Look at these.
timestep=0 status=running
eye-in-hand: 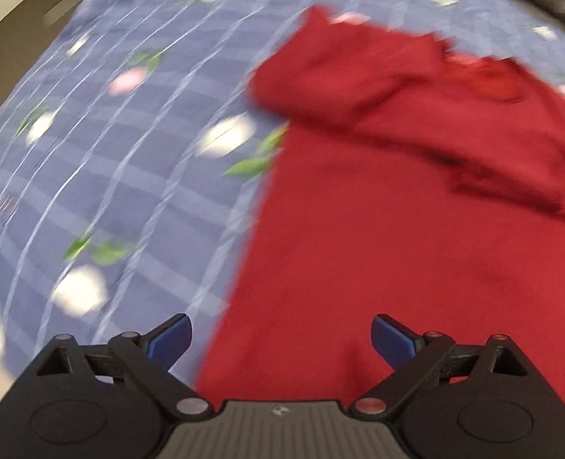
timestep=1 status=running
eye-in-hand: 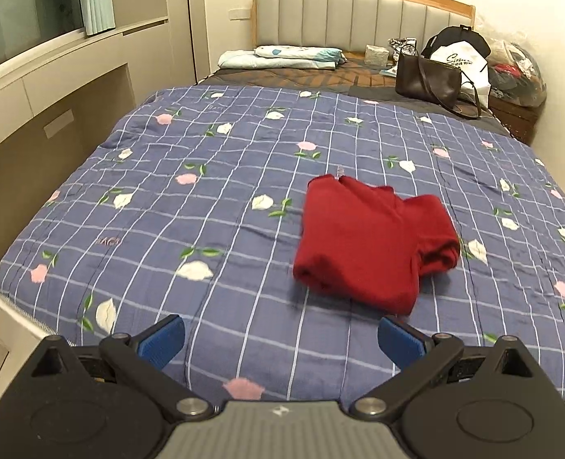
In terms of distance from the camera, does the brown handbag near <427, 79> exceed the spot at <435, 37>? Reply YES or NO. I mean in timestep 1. NO
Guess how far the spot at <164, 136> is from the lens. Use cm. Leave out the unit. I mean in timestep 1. 82.7
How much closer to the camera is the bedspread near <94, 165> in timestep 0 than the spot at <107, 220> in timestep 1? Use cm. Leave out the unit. 28.3
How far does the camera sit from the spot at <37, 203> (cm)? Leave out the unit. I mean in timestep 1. 138.9
